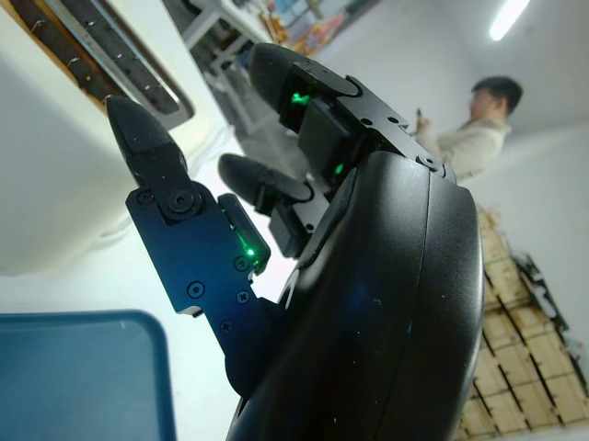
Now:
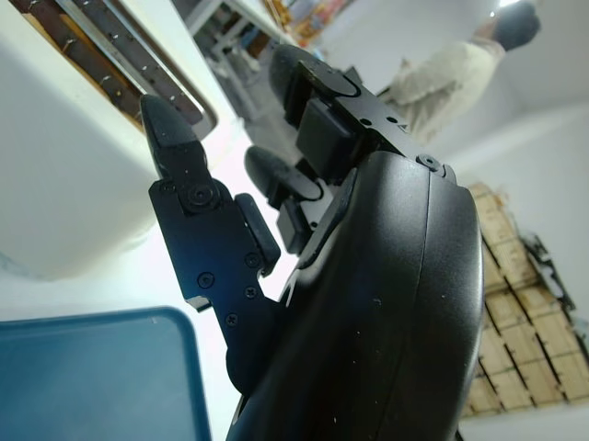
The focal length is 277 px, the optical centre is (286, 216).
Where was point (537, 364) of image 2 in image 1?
[532, 386]
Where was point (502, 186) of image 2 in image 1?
[495, 205]
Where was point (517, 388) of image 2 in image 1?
[512, 410]
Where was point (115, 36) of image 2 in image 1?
[90, 23]
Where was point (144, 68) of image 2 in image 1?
[119, 56]
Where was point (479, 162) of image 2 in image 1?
[471, 181]
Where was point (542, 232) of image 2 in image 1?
[535, 252]
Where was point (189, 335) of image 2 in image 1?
[160, 343]
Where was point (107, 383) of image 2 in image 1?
[64, 388]
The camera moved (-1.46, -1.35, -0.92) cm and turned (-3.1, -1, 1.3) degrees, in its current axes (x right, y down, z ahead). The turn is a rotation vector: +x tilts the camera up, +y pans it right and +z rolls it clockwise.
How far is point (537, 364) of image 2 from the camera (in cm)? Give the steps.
In image 1: (532, 386)
Lens distortion: too large to triangulate
Depth ≈ 279.6 cm
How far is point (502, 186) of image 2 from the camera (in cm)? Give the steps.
In image 1: (495, 205)
Lens distortion: small
With the camera's turn undone = (495, 205) rotated by (3.1, 1, -1.3) degrees = (503, 185)
Disparity in x = 503 − 502 = 1 px, too small to triangulate
Depth ≈ 324.6 cm
